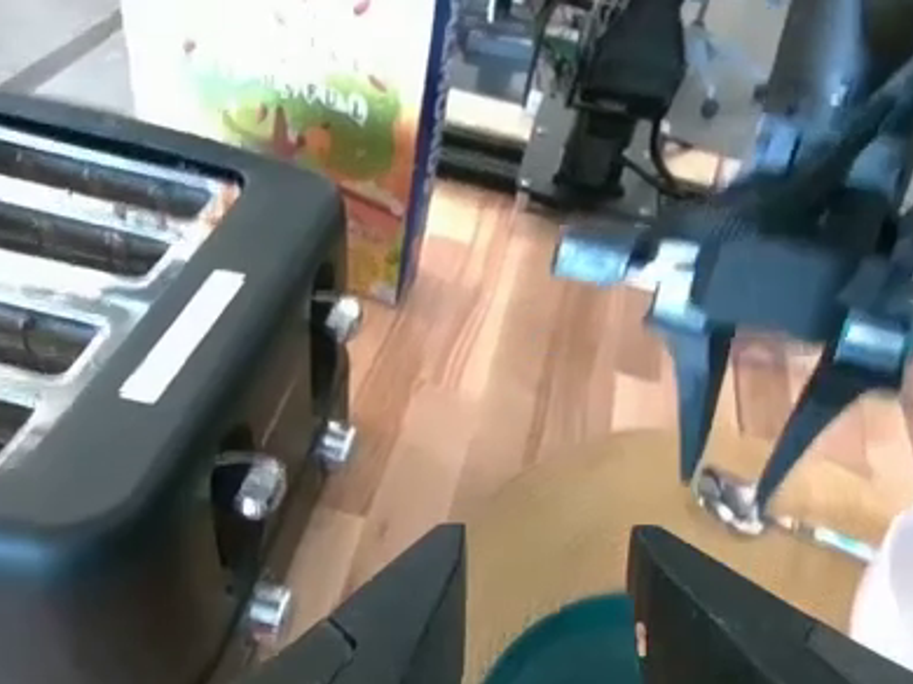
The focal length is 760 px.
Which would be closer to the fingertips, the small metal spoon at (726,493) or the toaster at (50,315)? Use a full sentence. Of the small metal spoon at (726,493) and the toaster at (50,315), the fingers are closer to the toaster.
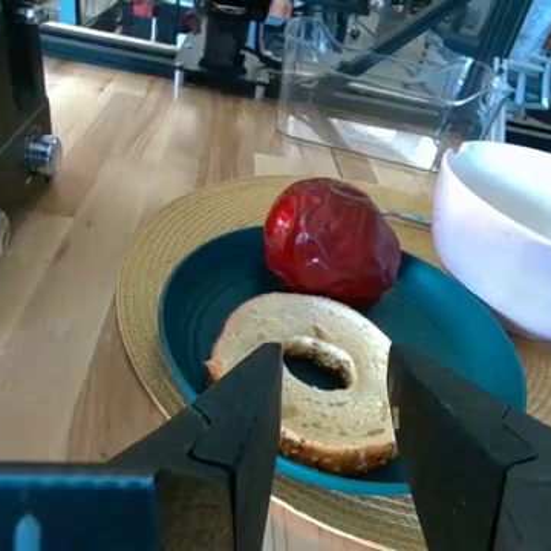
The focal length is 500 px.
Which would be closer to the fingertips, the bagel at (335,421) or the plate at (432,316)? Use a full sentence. Of the bagel at (335,421) and the plate at (432,316), the fingers are closer to the bagel.
